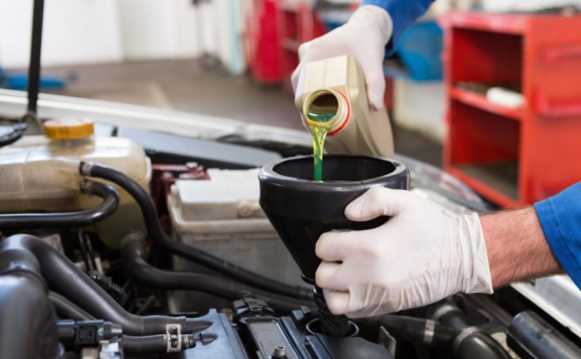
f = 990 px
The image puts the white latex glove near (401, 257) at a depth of 991 mm.
